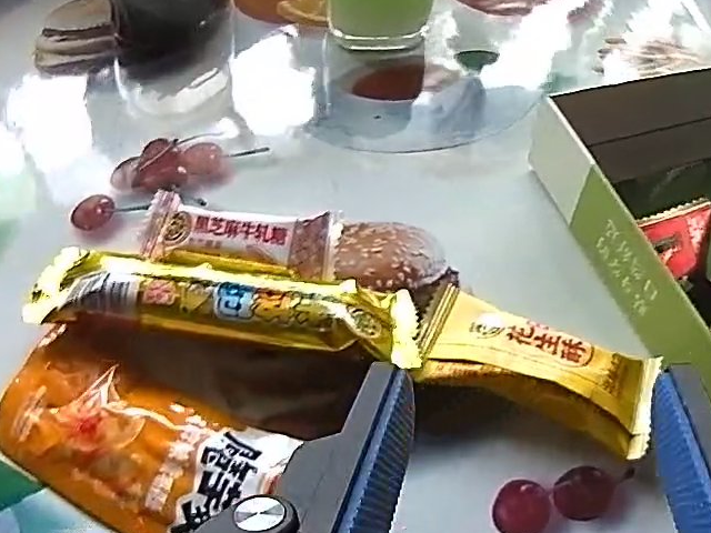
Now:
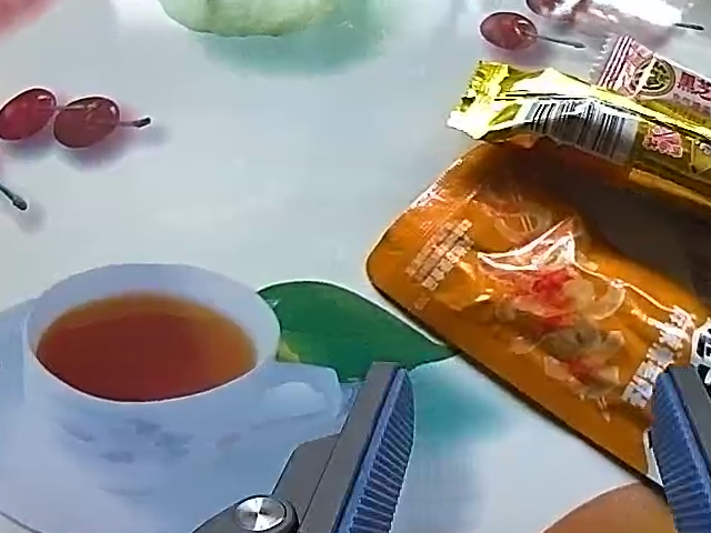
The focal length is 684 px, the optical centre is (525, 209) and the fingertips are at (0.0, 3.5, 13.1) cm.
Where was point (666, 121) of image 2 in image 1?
[162, 274]
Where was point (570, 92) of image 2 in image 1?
[101, 267]
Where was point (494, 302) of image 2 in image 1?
[58, 445]
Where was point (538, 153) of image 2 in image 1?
[85, 323]
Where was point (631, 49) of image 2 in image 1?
[167, 205]
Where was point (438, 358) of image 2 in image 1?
[34, 491]
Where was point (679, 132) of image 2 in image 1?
[172, 281]
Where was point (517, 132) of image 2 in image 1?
[61, 312]
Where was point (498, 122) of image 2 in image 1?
[52, 307]
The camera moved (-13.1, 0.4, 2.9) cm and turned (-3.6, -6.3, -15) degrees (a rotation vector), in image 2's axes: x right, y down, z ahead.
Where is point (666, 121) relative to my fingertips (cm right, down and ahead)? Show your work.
Same point in image 1: (162, 274)
Lens distortion: too large to triangulate
Estimated depth ≈ 18.0 cm
Right of the camera = (x - centre x) * depth / focal length = (666 - 525) * 18.0 / 684 = 3.7 cm
Down from the camera = (y - centre y) * depth / focal length = (121 - 209) * 18.0 / 684 = -2.3 cm
From the fingertips = (right, down, depth) - fingertips = (3.7, -2.3, 18.0) - (0.0, 3.5, 13.1) = (3.7, -5.8, 4.9) cm
Is that point where the fingertips would close? no
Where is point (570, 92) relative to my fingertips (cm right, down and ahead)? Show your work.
Same point in image 1: (101, 267)
Lens distortion: too large to triangulate
Estimated depth ≈ 18.1 cm
Right of the camera = (x - centre x) * depth / focal length = (570 - 525) * 18.1 / 684 = 1.2 cm
Down from the camera = (y - centre y) * depth / focal length = (92 - 209) * 18.1 / 684 = -3.1 cm
From the fingertips = (right, down, depth) - fingertips = (1.2, -3.1, 18.1) - (0.0, 3.5, 13.1) = (1.2, -6.6, 5.0) cm
Is that point where the fingertips would close? no
